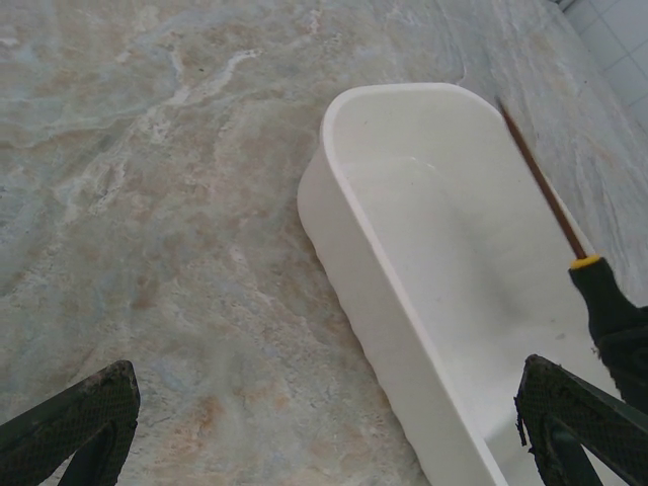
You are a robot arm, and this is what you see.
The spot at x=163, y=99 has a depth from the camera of 24 centimeters.
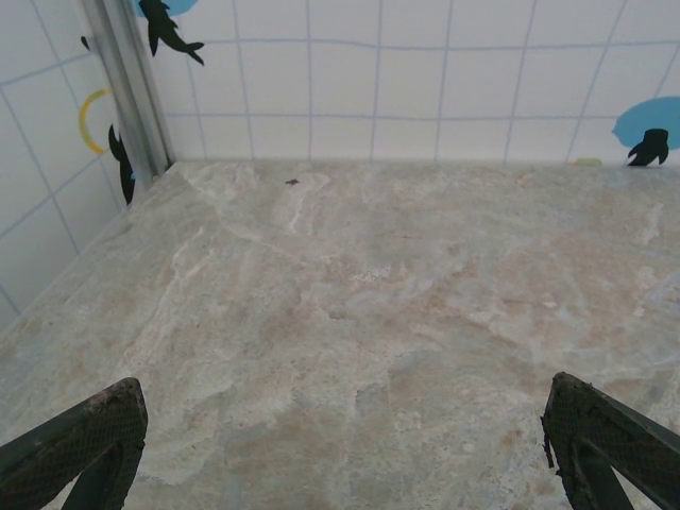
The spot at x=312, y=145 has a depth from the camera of 50 centimeters.
